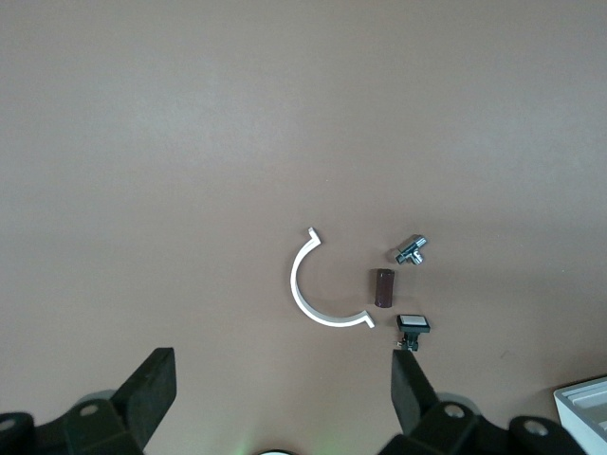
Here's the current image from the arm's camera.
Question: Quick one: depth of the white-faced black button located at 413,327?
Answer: 0.615 m

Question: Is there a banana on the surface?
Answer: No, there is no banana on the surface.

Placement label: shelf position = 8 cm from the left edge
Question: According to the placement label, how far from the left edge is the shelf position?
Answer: The shelf position is 8 cm from the left edge.

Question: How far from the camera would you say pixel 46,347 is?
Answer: 0.688 m

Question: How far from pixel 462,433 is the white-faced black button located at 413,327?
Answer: 0.549 m

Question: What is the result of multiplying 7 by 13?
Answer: 91

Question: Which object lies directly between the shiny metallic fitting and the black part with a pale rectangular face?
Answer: A small dark brown cylindrical object lies between them.

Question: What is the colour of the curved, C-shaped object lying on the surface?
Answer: White

